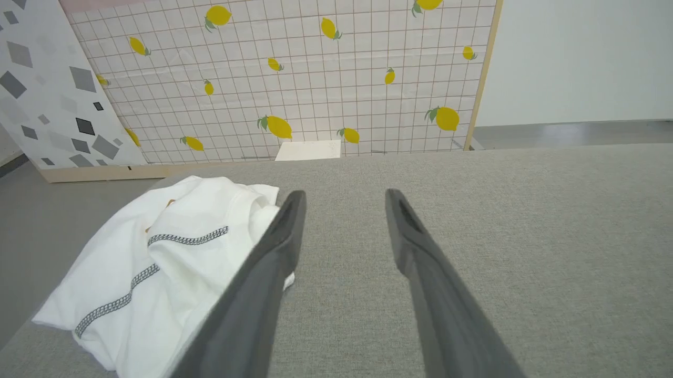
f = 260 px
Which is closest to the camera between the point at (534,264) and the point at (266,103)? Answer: In the depth comparison of the point at (534,264) and the point at (266,103), the closer one is the point at (534,264).
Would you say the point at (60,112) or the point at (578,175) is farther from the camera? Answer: Comparing how far the point at (60,112) and the point at (578,175) are from the camera, the farther is the point at (60,112).
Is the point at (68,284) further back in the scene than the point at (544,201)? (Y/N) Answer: N
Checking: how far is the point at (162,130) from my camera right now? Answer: From where the picture was taken, the point at (162,130) is about 95.2 cm away.
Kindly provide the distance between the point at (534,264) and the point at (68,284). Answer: A string stretched from the point at (534,264) to the point at (68,284) would measure 39.1 cm.
